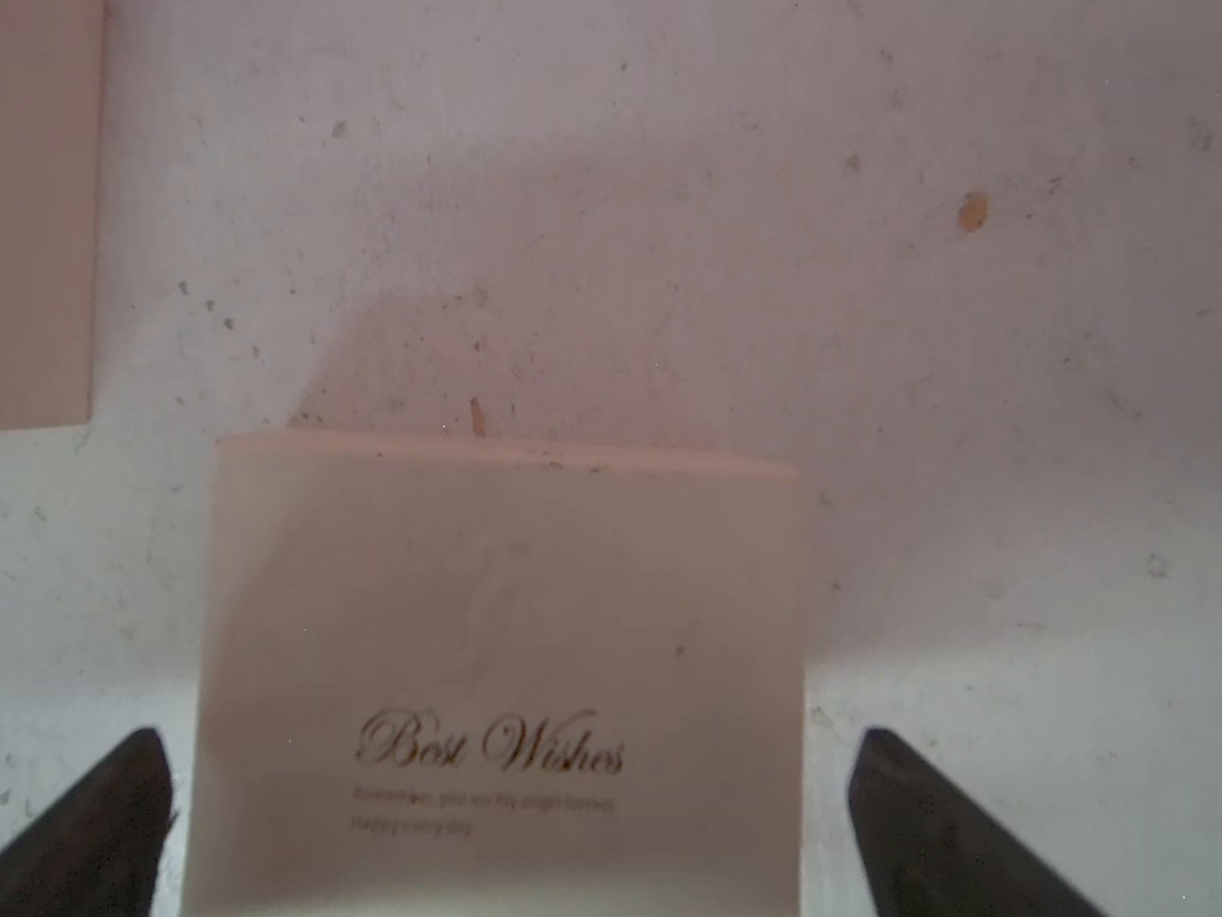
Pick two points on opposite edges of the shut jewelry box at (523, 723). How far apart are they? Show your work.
Physical span ≈ 9.0 cm
Endpoints: (199, 716), (801, 730)
Apparent span = √((801 − 199)² + (730 − 716)²) = 602 px
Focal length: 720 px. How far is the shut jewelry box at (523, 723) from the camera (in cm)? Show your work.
Depth = focal length × physical span ÷ apparent span = 720 × 9.0 ÷ 602 = 10.8 cm
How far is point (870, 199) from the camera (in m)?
0.15
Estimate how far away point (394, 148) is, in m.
0.15
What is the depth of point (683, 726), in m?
0.11
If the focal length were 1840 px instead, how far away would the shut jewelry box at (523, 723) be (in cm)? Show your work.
Depth = focal length × physical span ÷ apparent span = 1840 × 9.0 ÷ 602 = 27.5 cm
